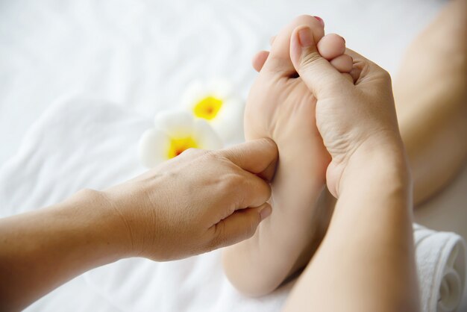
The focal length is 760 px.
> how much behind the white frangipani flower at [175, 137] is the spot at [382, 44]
About 10.1cm.
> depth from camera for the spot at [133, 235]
About 50.7cm.
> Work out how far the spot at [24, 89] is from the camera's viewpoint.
About 77.8cm.
